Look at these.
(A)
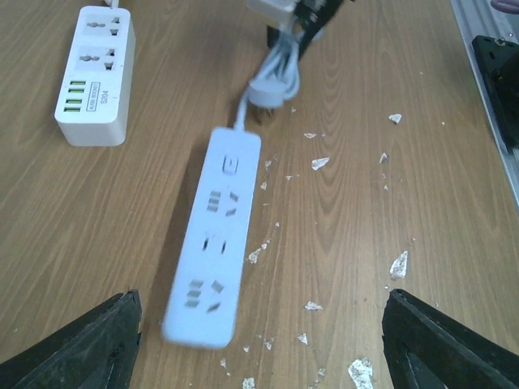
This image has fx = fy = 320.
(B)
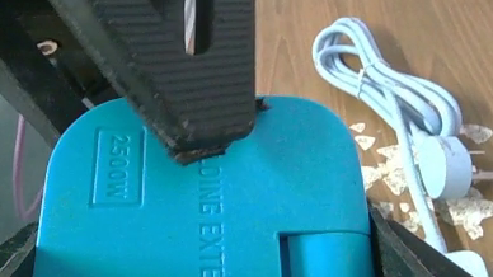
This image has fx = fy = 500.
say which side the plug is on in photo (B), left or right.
right
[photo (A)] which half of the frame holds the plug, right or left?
left
